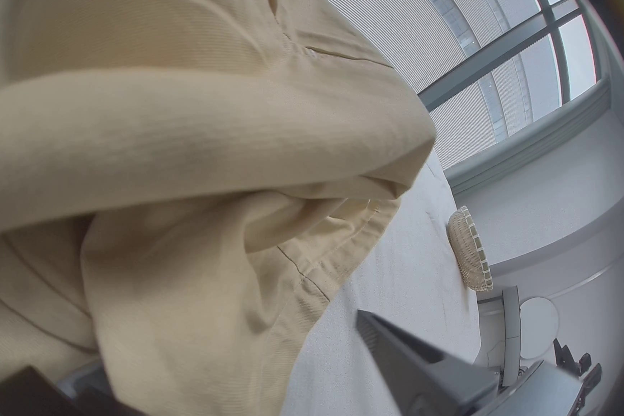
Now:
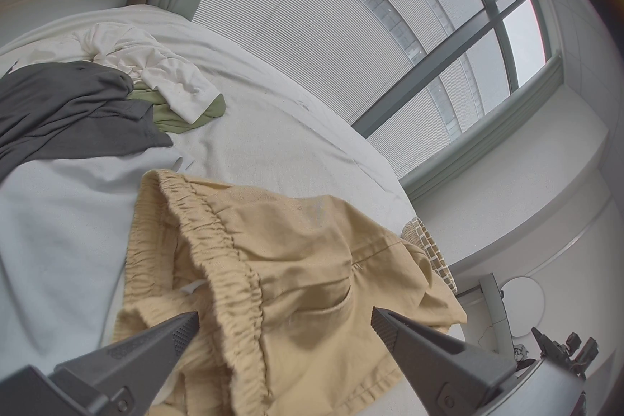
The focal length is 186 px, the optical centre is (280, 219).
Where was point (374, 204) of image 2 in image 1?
[426, 188]
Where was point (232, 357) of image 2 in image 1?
moved
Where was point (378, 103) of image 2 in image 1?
[429, 89]
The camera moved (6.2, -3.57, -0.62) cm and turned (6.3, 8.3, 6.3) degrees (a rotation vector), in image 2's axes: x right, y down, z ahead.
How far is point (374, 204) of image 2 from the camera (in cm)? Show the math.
In image 1: (426, 188)
Lens distortion: too large to triangulate
Depth ≈ 51.2 cm
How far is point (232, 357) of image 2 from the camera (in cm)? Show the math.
In image 1: it moved, so can't triangulate
Depth ≈ 7.6 cm
